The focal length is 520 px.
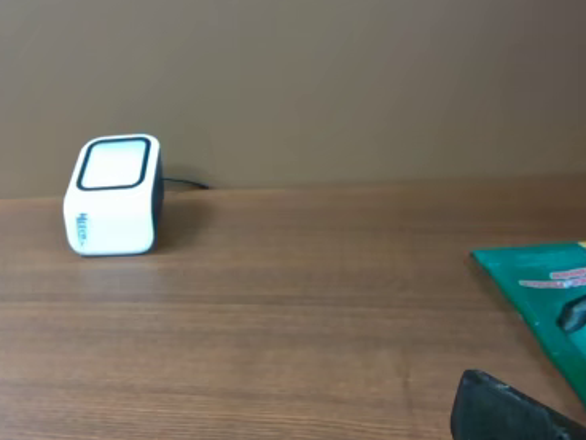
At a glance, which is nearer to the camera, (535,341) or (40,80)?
(535,341)

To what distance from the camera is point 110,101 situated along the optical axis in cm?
58.2

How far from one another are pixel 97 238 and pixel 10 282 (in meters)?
0.093

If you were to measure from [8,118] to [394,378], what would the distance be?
1.724ft

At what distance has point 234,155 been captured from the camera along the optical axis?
2.031ft

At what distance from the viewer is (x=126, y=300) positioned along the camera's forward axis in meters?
0.432

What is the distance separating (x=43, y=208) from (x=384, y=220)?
1.325 feet

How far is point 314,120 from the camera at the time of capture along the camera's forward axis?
601 millimetres

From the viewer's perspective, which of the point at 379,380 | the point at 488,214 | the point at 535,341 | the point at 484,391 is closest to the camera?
the point at 484,391

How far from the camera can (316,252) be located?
49.9 cm

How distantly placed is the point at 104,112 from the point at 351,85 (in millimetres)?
288

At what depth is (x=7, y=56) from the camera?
55.1 cm

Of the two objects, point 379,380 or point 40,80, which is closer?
point 379,380

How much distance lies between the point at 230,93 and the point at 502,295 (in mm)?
341

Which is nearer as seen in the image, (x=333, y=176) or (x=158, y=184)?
(x=158, y=184)

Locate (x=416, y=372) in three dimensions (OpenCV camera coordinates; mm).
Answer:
(79, 100, 363)

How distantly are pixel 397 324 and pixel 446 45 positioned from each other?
12.46 inches

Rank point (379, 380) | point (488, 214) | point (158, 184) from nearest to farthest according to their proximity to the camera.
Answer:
1. point (379, 380)
2. point (158, 184)
3. point (488, 214)

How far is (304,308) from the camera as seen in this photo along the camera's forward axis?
1.391ft

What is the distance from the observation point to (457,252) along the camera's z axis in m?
0.496

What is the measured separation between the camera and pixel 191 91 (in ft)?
1.904

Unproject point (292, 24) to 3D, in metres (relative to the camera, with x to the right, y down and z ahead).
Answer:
(-0.002, -0.207, 0.549)

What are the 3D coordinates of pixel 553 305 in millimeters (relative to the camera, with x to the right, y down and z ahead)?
(182, 60, 406)
